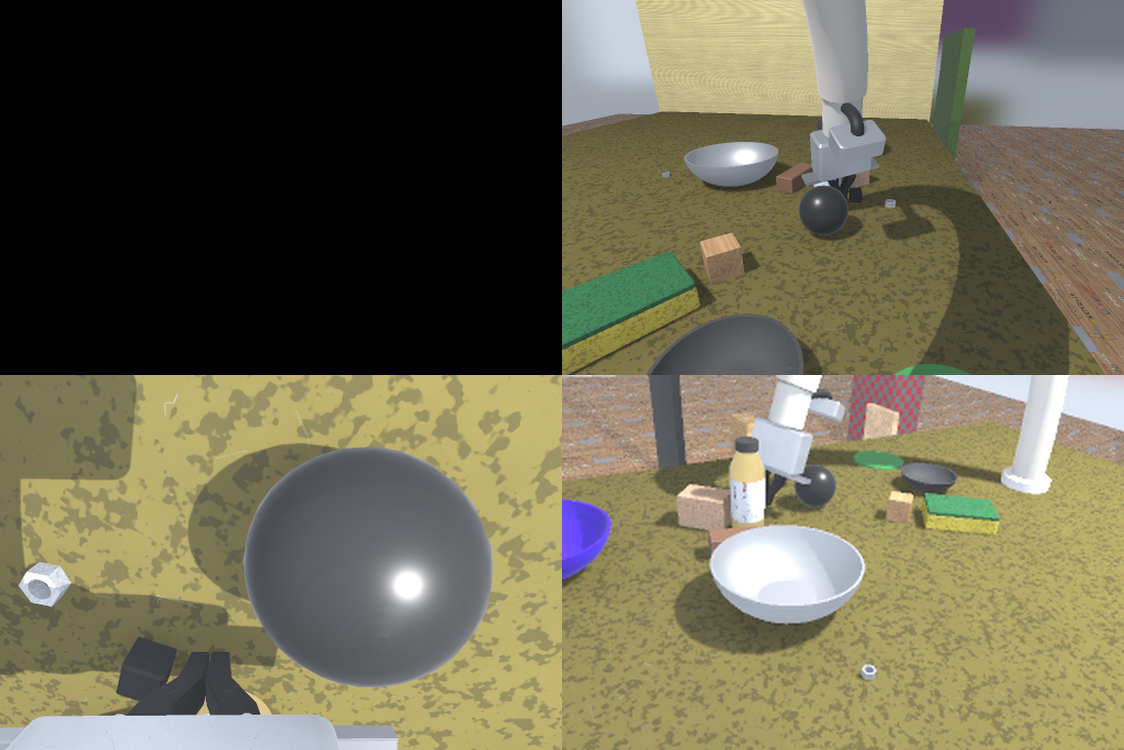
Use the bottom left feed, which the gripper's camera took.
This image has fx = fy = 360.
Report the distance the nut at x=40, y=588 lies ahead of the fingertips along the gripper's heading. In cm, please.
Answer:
Along the gripper's pointing direction, the nut at x=40, y=588 lies ahead of the fingertips by 1.1 centimetres.
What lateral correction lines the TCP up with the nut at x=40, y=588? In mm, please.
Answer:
Laterally, the nut at x=40, y=588 lies away from the gripper tips by 76 millimetres to the left.
